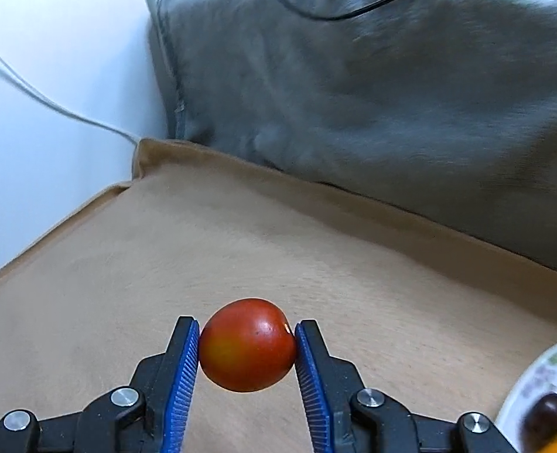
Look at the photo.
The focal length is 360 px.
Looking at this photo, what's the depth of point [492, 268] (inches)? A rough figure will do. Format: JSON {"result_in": 9}
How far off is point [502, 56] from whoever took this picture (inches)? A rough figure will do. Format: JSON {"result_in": 6}
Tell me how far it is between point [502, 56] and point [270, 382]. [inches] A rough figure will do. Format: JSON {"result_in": 8}
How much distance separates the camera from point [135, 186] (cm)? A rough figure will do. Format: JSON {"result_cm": 40}
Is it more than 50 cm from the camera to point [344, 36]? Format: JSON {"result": false}
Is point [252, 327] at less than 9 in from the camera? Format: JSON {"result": true}
